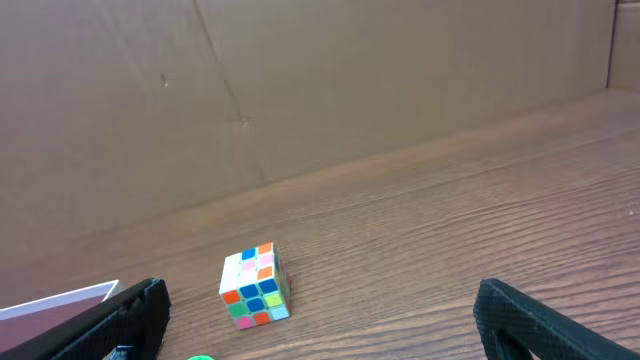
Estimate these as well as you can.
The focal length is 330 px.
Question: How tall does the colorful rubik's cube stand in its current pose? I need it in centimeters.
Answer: It's 5.7 cm tall.

